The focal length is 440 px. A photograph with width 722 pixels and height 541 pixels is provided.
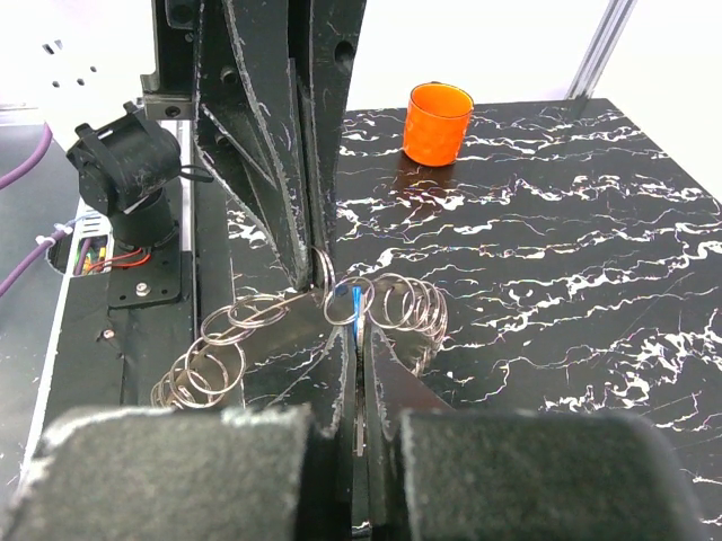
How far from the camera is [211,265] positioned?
494mm

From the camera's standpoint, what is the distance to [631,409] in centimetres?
42.3

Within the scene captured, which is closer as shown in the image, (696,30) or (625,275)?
(625,275)

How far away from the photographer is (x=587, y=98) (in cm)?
81.6

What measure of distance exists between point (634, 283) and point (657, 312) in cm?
4.3

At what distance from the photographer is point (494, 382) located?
429 mm

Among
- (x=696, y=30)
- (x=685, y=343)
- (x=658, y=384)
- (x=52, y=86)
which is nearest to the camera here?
(x=52, y=86)

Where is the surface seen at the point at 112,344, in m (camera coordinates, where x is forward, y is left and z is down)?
(0.413, 0.239, 0.065)

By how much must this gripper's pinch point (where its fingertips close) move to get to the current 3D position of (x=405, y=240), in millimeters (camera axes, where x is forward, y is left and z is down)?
(391, -51, -62)

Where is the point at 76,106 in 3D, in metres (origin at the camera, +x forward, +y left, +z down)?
(0.368, 0.244, -0.142)

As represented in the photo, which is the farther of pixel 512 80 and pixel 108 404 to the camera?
pixel 512 80

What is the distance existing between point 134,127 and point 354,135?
34.3 centimetres

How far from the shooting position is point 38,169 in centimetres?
56.2

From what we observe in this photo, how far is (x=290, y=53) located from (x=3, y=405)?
408 millimetres

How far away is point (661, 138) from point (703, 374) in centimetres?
45.5

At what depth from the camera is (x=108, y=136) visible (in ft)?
1.256

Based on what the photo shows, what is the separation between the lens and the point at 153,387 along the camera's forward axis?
393mm

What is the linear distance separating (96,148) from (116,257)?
0.138 metres

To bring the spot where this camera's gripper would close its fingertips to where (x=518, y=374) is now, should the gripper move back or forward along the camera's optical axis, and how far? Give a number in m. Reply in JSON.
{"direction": "forward", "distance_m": 0.288}

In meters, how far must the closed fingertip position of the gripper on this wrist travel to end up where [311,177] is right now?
0.056

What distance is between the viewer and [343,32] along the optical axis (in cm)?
14.3

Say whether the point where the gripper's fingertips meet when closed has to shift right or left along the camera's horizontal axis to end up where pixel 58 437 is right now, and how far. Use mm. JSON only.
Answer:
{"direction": "left", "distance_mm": 22}

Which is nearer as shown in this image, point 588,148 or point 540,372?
point 540,372

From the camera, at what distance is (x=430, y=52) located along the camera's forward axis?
73.2cm

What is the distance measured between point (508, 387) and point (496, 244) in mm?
194

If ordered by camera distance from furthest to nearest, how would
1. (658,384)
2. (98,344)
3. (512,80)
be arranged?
(512,80)
(658,384)
(98,344)

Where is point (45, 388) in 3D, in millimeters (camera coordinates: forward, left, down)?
(384, 281, 100)
